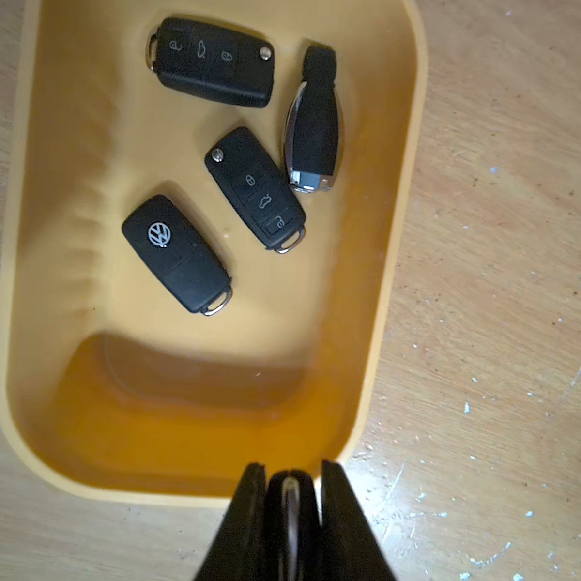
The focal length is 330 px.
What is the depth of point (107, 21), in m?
0.163
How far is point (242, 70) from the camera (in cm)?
18.7
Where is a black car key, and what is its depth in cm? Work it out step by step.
Position in the image: (174, 251)
Edges: (157, 277), (202, 238)
Span in the image = sqrt((202 - 157)**2 + (277 - 238)**2) = 60 px
True span ~ 3.4 cm
Depth = focal length * true span / span in the image = 330 * 3.4 / 60 = 18.7 cm
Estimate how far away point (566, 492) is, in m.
0.276
